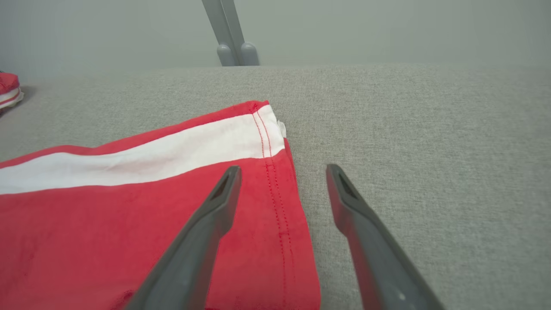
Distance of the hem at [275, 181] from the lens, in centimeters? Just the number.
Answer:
14.2
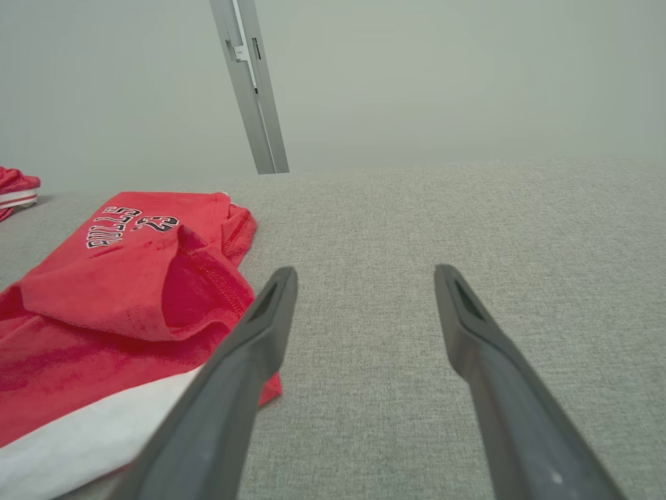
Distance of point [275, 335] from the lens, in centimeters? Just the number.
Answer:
8.6
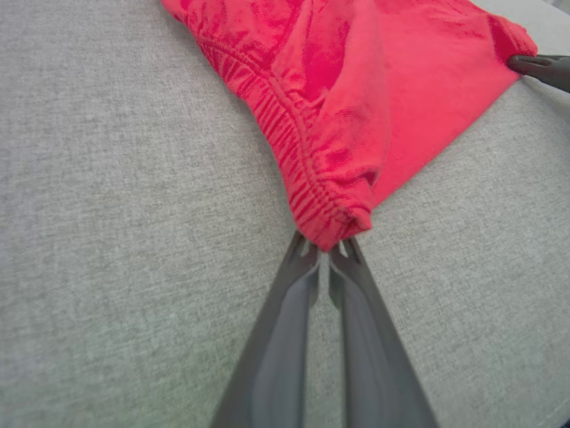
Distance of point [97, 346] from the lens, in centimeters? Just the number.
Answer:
9.0
